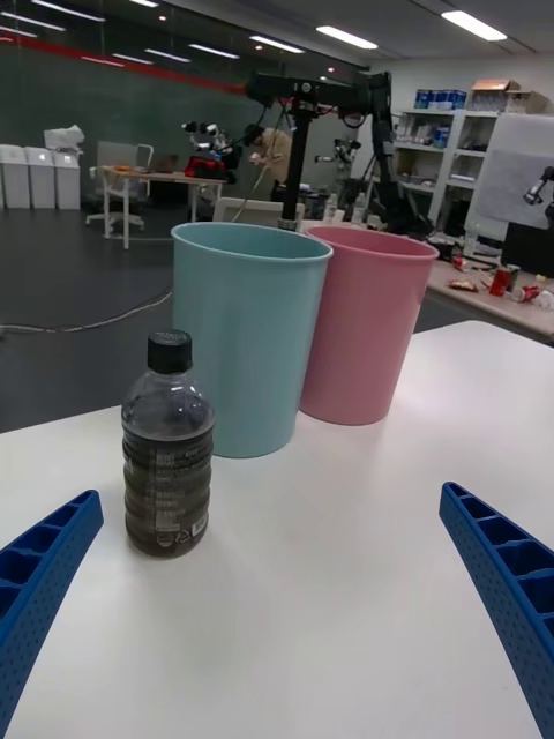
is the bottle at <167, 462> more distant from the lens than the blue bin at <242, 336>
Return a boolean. False
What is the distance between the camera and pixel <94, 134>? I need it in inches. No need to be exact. 241 inches.
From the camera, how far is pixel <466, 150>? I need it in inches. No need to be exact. 256 inches.
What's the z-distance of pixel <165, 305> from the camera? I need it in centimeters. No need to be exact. 330 centimeters.
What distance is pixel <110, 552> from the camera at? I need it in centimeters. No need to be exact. 36 centimeters.
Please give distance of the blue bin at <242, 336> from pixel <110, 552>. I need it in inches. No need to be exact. 8 inches.
